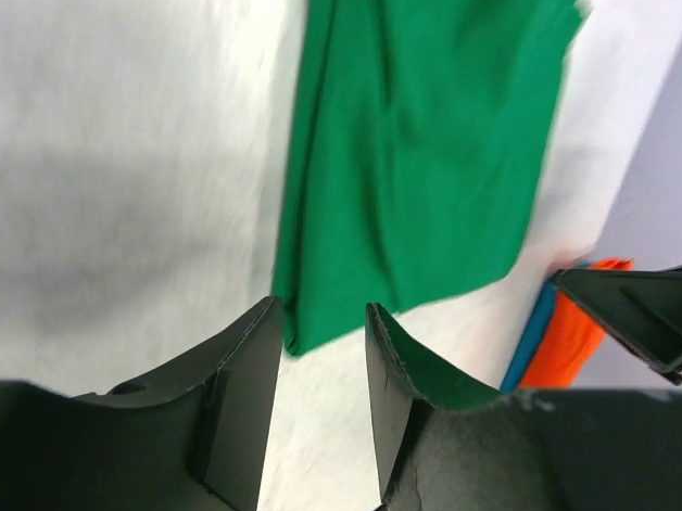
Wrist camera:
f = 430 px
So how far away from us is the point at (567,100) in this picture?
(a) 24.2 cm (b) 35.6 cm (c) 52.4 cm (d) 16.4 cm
(b) 35.6 cm
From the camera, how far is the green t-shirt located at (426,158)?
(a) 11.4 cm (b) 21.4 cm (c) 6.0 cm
(b) 21.4 cm
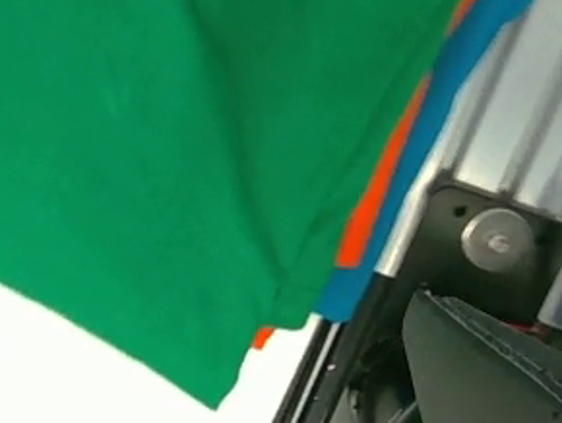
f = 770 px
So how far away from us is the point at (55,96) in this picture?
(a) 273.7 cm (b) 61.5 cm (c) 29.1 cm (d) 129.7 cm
(c) 29.1 cm
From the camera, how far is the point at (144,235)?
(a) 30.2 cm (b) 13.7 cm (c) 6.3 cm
(a) 30.2 cm
